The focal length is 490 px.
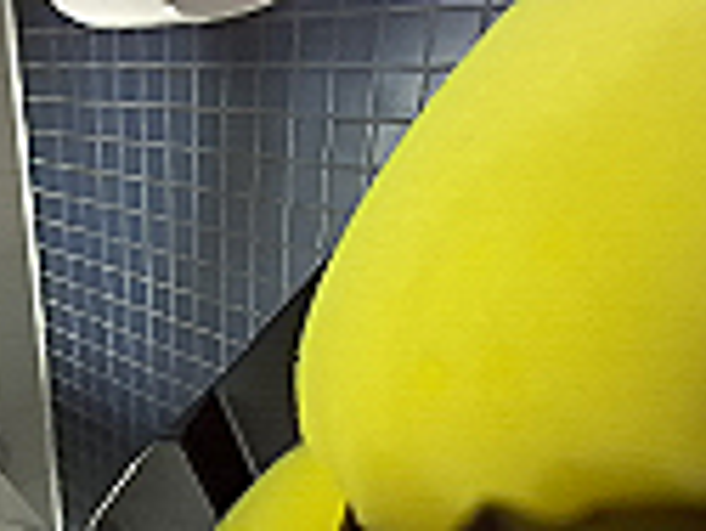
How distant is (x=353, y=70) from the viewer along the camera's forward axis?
529mm

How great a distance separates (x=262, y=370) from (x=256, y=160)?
33.0 cm

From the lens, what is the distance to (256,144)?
0.611 meters

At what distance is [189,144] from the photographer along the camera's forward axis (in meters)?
0.667

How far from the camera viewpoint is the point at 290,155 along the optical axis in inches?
23.23

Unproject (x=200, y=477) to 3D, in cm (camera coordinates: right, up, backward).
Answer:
(-11.2, -15.5, -35.5)

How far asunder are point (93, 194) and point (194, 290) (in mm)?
257

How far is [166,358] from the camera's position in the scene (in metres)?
0.779

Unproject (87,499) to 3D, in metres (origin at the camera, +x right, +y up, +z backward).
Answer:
(-0.558, -0.493, -1.009)

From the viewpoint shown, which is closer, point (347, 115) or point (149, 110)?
point (347, 115)

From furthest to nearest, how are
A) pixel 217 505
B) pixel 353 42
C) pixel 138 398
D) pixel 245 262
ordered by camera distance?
pixel 138 398 → pixel 245 262 → pixel 353 42 → pixel 217 505

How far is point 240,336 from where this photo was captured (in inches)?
27.17

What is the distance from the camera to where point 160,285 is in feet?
2.463

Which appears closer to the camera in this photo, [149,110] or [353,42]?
[353,42]

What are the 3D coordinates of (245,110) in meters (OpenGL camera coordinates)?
(-0.134, 0.193, -0.610)

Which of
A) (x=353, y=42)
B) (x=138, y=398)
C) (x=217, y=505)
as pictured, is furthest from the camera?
(x=138, y=398)

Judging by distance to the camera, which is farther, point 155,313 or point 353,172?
point 155,313

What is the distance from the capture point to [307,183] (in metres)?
0.586

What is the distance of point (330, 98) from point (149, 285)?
0.425 m

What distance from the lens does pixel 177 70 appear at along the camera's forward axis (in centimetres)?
65.3

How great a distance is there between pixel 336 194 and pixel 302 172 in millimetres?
53

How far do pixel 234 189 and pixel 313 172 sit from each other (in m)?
0.126

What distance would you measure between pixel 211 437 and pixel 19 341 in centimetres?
77.2
